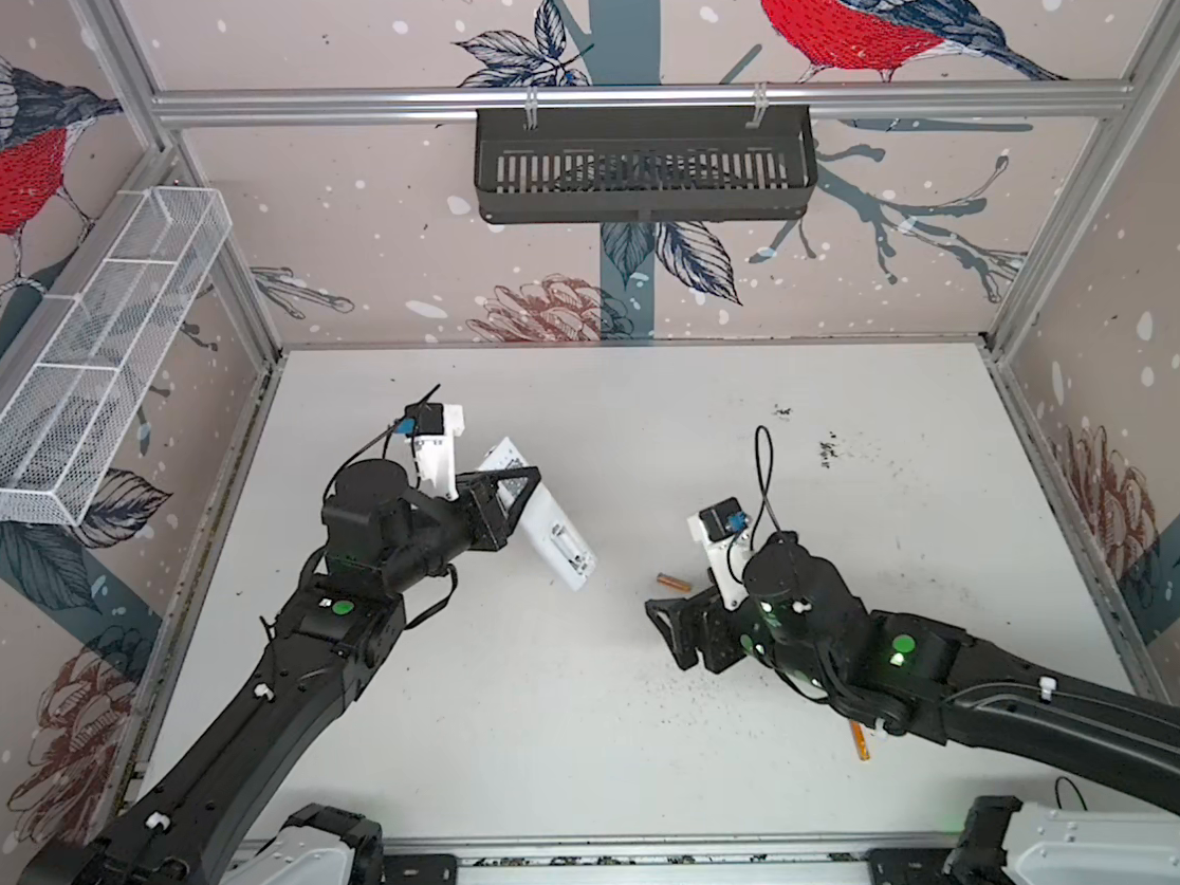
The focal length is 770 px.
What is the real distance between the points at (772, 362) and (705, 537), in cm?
61.4
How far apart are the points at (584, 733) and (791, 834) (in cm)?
23.7
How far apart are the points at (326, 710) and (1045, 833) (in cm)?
57.0
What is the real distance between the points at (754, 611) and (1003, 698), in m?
0.207
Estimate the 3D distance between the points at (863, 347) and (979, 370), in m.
0.179
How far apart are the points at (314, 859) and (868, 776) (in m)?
0.561
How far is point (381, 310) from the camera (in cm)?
126.1
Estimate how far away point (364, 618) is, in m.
0.595
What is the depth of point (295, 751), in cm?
53.0
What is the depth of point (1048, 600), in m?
0.948
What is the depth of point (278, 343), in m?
1.297
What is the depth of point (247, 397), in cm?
126.7
